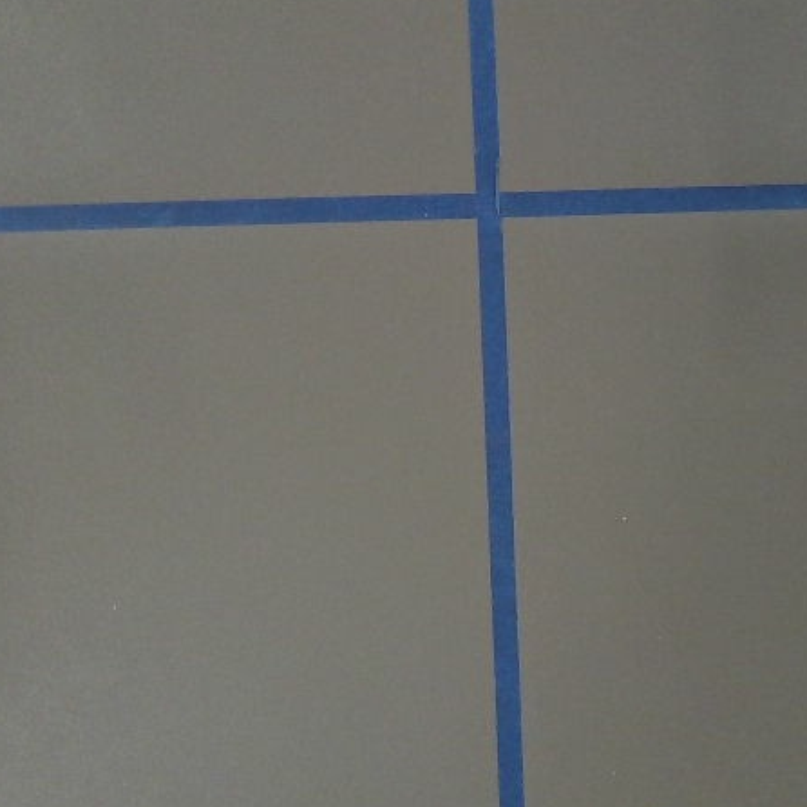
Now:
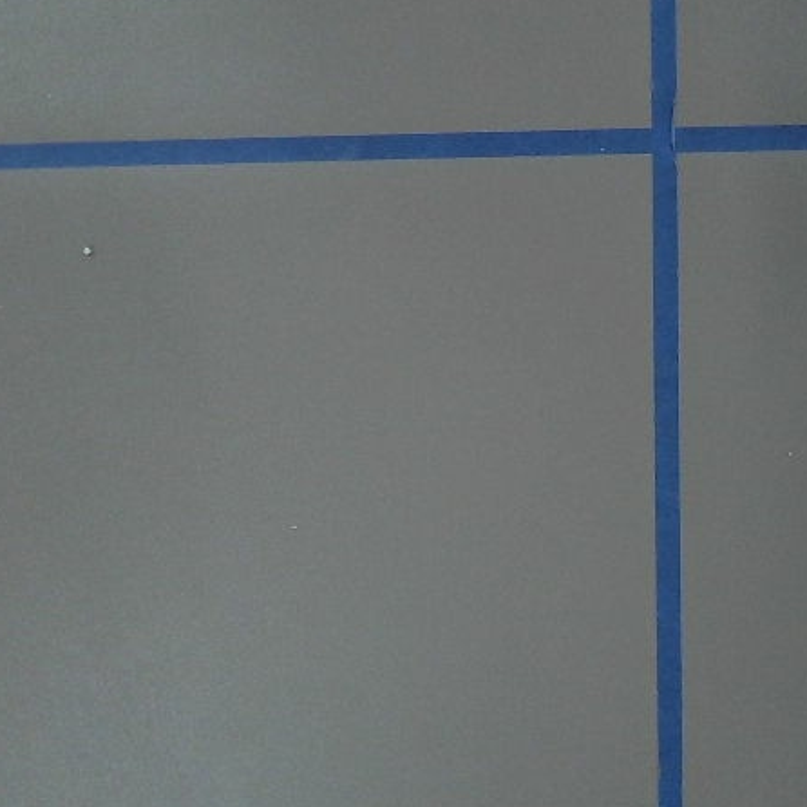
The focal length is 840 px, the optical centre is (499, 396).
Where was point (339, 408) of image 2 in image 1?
[163, 480]
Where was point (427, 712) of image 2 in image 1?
[264, 790]
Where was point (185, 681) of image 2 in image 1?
[6, 770]
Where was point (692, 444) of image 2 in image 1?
[525, 506]
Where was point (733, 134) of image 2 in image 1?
[556, 199]
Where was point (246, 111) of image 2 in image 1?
[60, 176]
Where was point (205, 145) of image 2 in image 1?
[16, 212]
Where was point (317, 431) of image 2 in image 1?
[141, 504]
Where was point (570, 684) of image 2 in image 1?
[411, 754]
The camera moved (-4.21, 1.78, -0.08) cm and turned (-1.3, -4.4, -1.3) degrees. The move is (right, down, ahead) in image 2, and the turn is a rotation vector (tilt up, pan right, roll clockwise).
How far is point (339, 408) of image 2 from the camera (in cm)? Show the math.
Same point in image 1: (163, 480)
Lens distortion: small
Corrected for the turn = (163, 480) rotated by (1.3, 4.4, 1.3) degrees = (235, 452)
Shift in x = 235 - 339 = -104 px
Pixels from centre = 235 - 499 = -264 px
Depth = (focal length * move right - pixels from centre * move ahead) / shift = (840 * (-4.21) - (-264) * (-0.08)) / (-104) = (-3536.4 - 21.12) / (-104) = -3557.52 / (-104) = 34.2 cm
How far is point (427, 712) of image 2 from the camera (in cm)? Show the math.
Same point in image 1: (264, 790)
Lens distortion: small
Corrected for the turn = (264, 790) rotated by (1.3, 4.4, 1.3) degrees = (326, 755)
Shift in x = 326 - 427 = -101 px
Pixels from centre = 326 - 499 = -173 px
Depth = (focal length * move right - pixels from centre * move ahead) / shift = (840 * (-4.21) - (-173) * (-0.08)) / (-101) = (-3536.4 - 13.84) / (-101) = -3550.24 / (-101) = 35.2 cm
